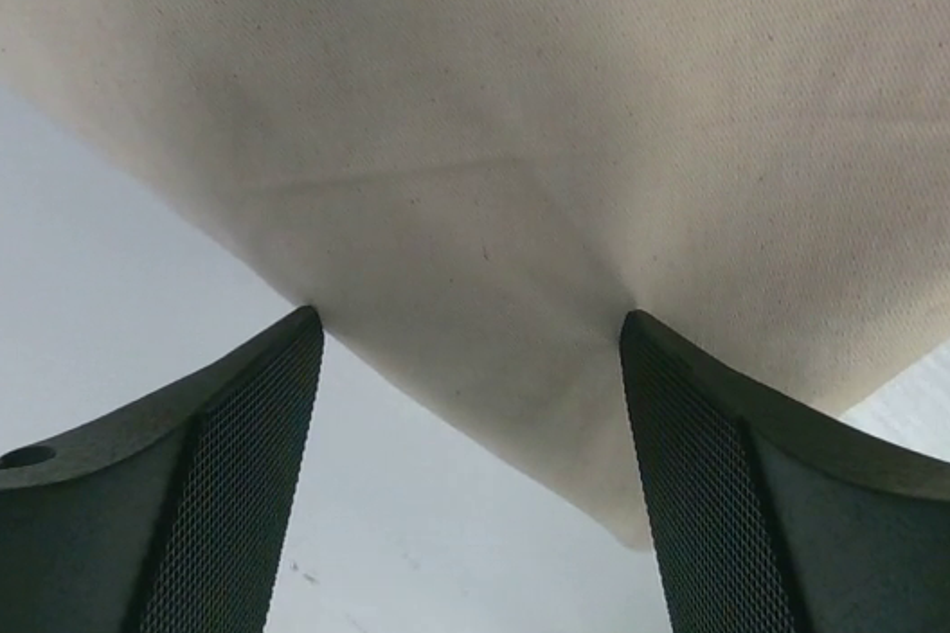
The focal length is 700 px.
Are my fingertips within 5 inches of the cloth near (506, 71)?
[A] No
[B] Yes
[B] Yes
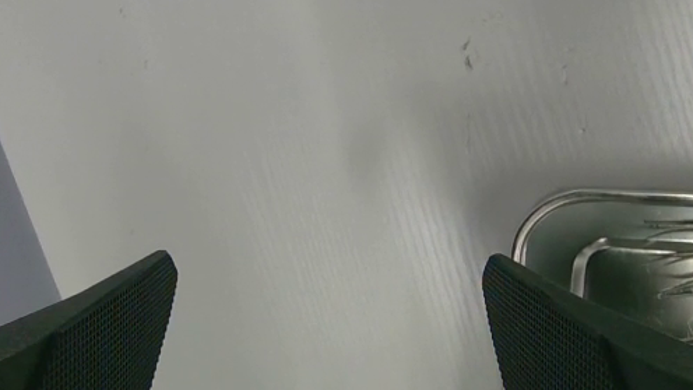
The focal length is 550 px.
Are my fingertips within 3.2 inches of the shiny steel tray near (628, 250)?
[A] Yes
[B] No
[B] No
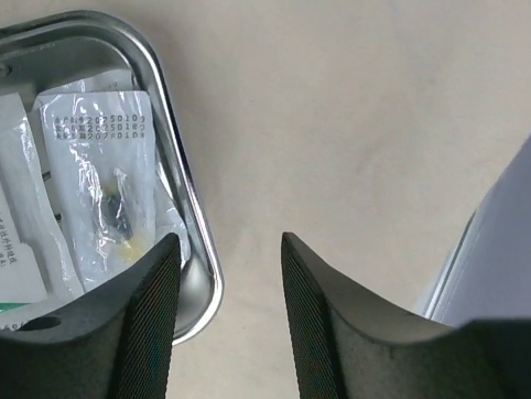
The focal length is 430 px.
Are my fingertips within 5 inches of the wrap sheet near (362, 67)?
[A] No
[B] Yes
[A] No
